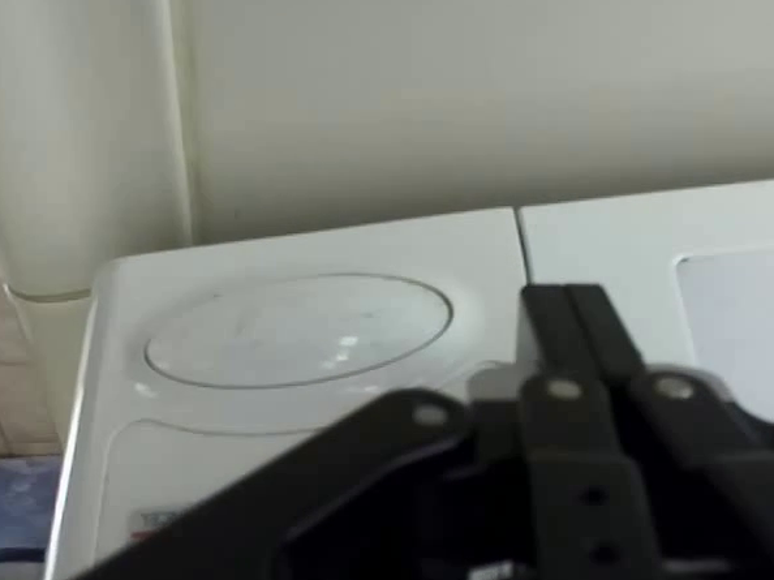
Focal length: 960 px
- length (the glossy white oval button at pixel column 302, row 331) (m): 0.064
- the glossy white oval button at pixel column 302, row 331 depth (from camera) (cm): 19.7
